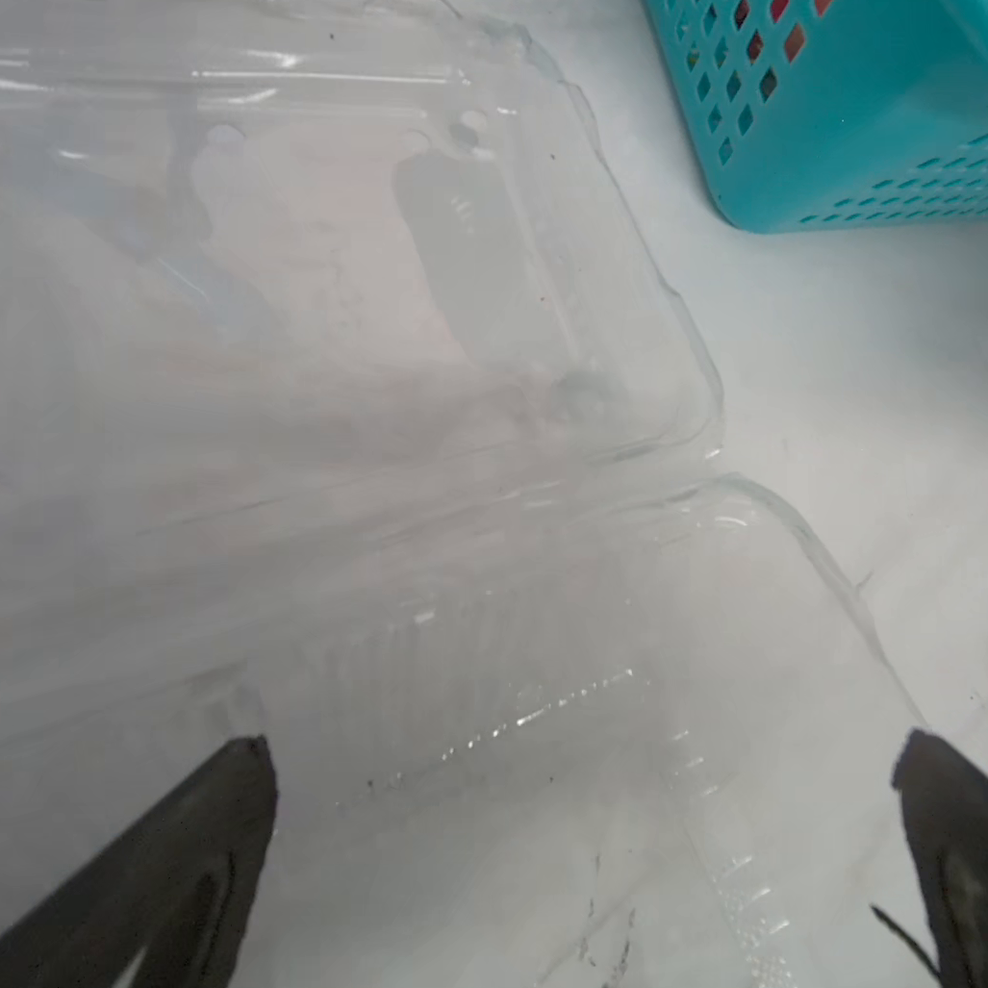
To face the teal basket at (882, 90) head-on, the arm should shift in its camera frame up.
The left-right offset of the teal basket at (882, 90) with respect to the end effector is 6 centimeters right.
The camera sees the teal basket at (882, 90) at a depth of 14 centimeters.
